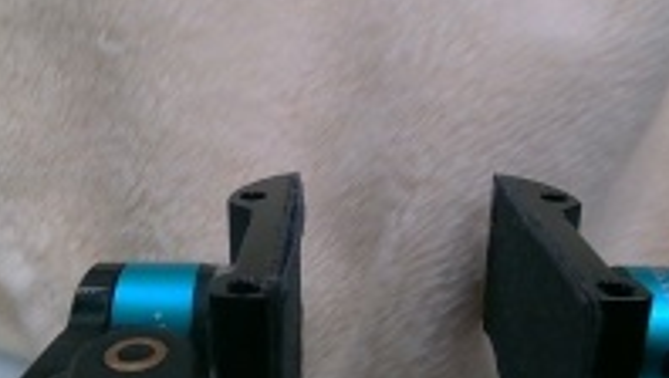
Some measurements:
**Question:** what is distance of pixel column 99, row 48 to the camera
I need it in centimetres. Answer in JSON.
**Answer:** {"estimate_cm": 16.4}

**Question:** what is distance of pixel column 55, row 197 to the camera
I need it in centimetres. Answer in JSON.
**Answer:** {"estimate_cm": 14.5}

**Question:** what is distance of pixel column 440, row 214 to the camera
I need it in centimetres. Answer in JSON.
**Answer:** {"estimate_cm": 12.8}

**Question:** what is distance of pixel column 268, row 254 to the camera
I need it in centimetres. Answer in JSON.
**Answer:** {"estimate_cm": 8.1}

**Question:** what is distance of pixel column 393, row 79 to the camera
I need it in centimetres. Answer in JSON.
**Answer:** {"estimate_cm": 15.2}

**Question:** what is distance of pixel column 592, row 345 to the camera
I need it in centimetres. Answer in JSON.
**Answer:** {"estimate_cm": 7.3}

